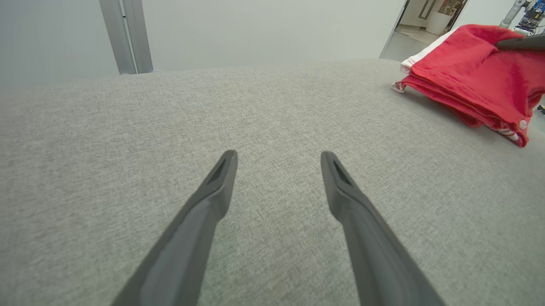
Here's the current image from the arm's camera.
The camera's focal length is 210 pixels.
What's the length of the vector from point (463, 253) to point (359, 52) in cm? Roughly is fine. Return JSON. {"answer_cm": 92}
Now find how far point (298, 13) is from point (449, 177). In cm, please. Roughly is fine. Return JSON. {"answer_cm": 62}
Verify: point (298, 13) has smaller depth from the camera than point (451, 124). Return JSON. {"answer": false}
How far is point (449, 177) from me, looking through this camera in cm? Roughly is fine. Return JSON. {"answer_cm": 17}
